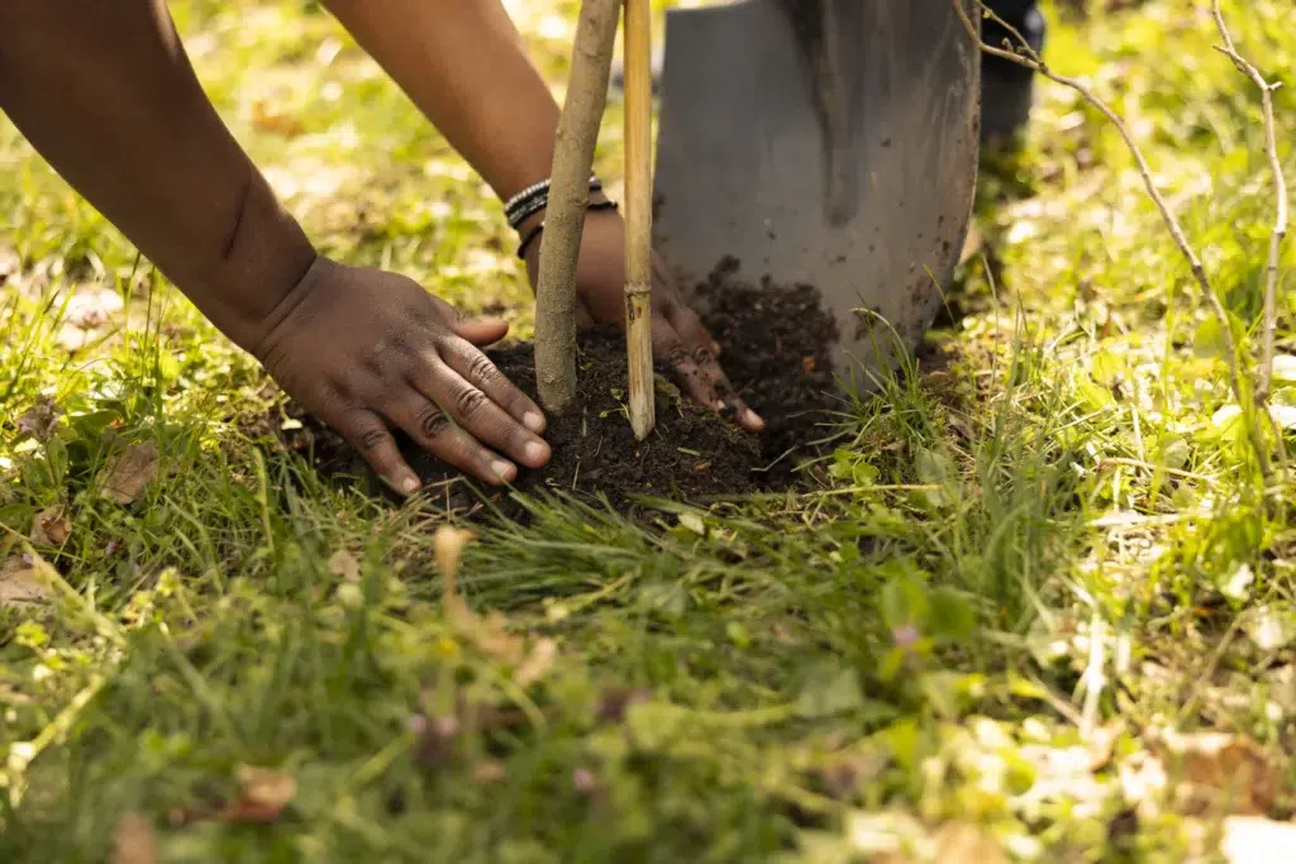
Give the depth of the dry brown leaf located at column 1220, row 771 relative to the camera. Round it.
82 cm
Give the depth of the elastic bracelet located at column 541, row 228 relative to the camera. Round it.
109 cm
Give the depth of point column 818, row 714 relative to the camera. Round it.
82 cm
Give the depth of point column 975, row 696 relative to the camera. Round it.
83 cm
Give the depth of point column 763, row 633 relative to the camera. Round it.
88 cm
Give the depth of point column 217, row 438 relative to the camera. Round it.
108 cm
